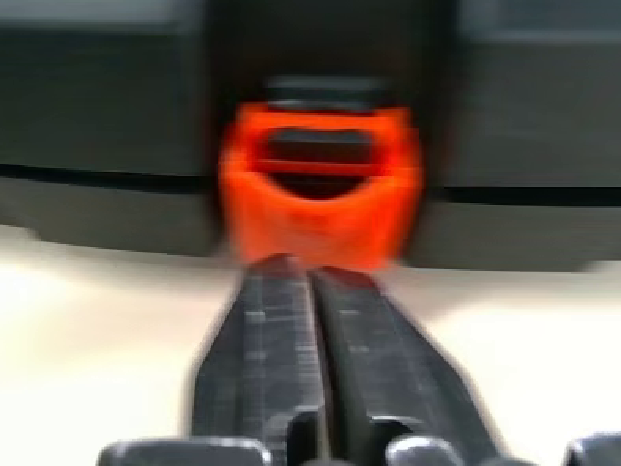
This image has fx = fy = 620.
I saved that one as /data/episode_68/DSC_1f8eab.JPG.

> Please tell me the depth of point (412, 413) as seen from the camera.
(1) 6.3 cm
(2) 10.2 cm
1
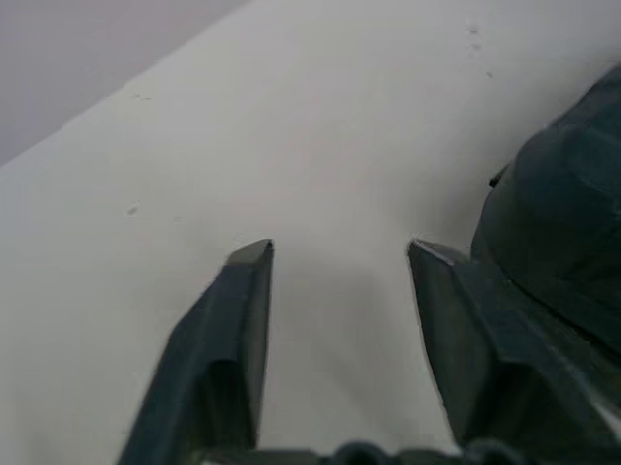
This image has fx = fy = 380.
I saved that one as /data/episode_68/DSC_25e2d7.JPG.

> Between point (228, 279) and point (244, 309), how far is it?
0.9 cm.
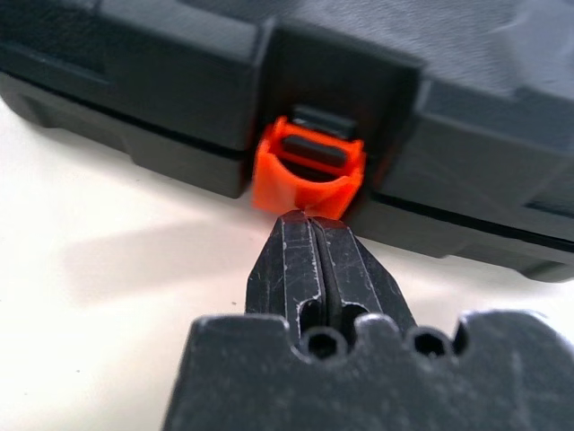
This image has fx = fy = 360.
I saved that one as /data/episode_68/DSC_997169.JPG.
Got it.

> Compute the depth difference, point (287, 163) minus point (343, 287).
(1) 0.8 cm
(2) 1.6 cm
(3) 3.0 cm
3
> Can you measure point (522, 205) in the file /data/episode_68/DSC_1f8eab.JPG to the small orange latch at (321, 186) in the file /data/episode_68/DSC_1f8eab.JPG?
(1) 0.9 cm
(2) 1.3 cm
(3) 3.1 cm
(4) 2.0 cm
3
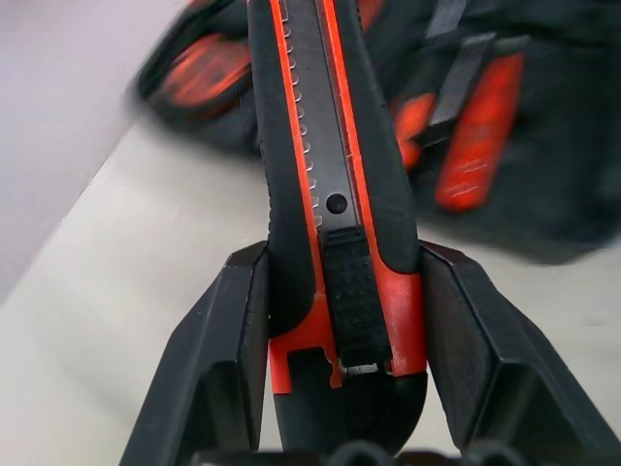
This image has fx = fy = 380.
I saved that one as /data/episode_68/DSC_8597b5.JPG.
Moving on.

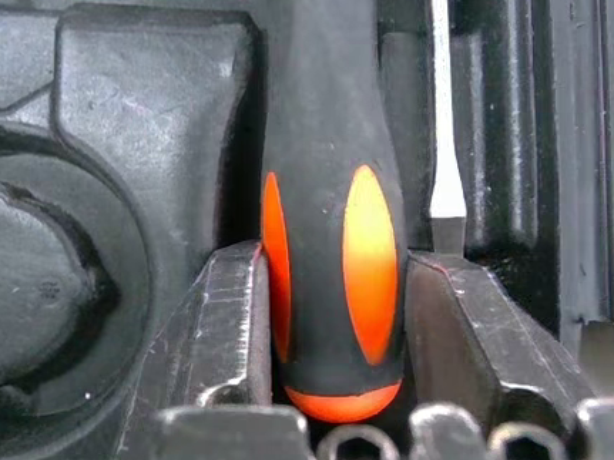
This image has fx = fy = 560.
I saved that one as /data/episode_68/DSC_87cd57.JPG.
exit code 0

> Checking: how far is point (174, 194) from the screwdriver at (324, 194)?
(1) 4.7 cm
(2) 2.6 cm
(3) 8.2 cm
2
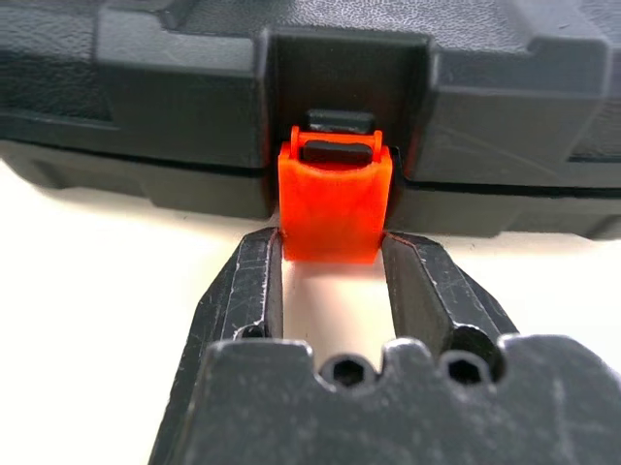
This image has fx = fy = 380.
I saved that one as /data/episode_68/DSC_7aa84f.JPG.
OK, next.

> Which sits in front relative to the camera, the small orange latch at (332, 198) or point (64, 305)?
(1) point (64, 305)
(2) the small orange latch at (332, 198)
2
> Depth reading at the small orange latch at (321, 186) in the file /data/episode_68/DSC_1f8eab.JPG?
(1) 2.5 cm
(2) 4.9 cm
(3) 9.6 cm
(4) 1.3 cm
3
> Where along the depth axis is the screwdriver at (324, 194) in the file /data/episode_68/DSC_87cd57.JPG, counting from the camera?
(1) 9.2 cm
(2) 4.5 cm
1
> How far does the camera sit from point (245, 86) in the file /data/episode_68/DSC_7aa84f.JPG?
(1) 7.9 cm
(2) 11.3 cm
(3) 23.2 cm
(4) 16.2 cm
1
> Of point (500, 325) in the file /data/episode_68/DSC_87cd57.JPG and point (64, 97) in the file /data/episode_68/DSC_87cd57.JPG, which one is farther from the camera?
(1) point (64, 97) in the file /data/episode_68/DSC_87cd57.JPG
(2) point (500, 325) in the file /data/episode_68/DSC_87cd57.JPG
1
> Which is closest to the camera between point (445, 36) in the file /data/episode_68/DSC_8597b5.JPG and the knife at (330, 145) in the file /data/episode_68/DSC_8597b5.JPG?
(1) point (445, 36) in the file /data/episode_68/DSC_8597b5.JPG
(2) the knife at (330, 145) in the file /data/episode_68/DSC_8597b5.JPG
2
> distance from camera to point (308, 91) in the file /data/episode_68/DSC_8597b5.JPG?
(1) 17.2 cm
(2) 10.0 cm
2
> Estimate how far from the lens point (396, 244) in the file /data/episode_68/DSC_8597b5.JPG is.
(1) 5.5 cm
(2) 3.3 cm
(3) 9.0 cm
3
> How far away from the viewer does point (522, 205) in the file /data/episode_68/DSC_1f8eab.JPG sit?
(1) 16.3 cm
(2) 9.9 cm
2
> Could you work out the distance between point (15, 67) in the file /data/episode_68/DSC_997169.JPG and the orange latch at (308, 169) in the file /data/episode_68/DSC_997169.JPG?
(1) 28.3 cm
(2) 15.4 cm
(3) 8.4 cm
3
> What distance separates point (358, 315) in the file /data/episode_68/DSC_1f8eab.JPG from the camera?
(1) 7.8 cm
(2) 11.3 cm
1
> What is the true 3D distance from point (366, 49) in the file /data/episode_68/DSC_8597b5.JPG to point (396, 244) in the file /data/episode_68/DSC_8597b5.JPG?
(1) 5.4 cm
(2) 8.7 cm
1
